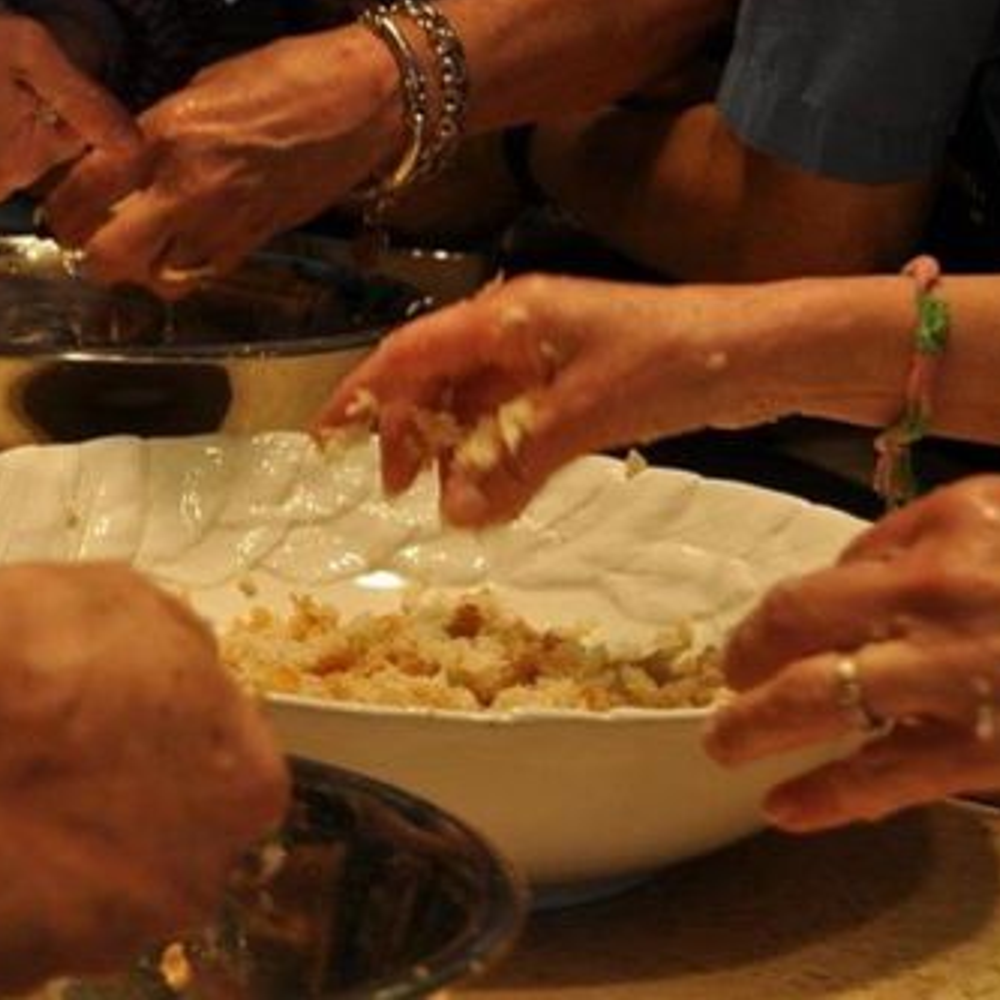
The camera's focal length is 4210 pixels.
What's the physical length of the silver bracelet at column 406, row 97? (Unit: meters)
approximately 0.069 m
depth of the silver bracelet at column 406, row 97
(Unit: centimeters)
approximately 161.4 cm
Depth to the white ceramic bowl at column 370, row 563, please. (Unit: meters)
approximately 1.387 m
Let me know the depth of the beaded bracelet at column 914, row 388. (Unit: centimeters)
approximately 124.8 cm
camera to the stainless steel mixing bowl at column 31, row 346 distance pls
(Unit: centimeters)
approximately 143.6 cm
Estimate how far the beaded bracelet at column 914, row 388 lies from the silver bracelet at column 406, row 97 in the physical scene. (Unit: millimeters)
approximately 400 mm
